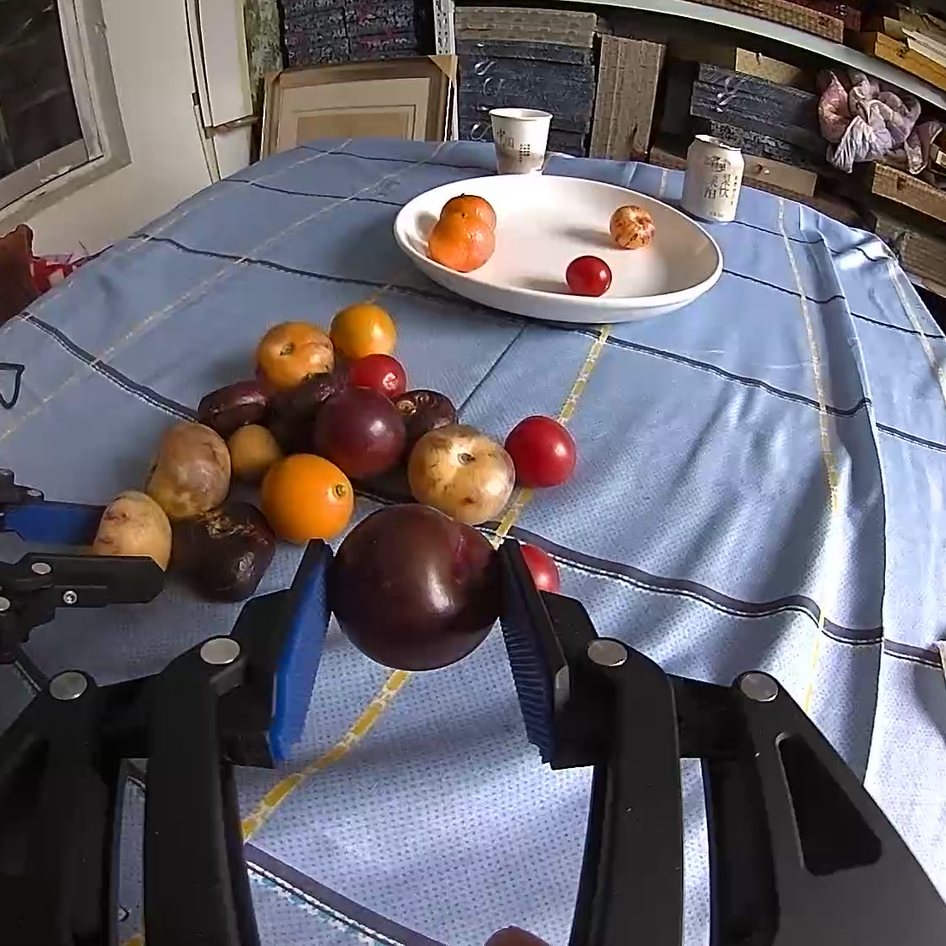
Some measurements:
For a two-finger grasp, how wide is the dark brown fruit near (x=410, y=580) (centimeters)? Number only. 3.8
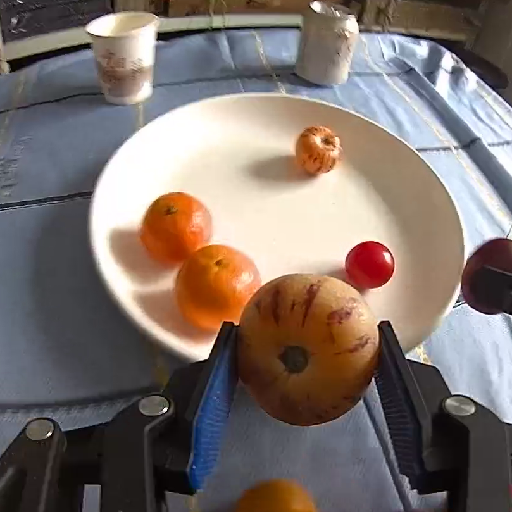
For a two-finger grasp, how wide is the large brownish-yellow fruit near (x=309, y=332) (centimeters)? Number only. 4.0
